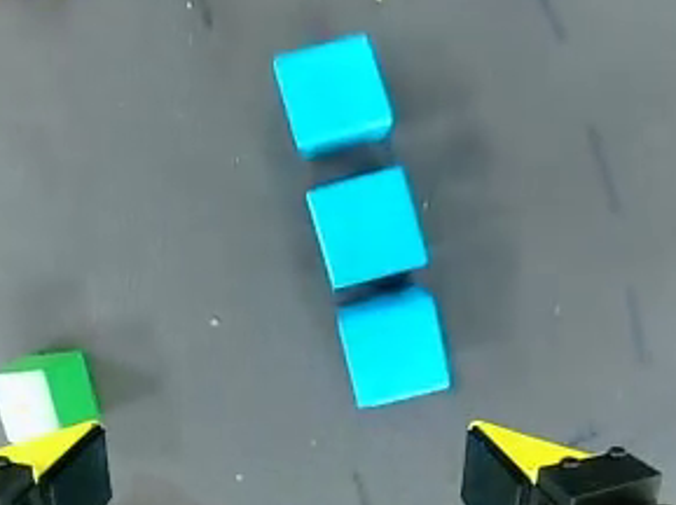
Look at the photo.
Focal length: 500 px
The blue cubes near (363,225) is roughly 0.03 meters across.
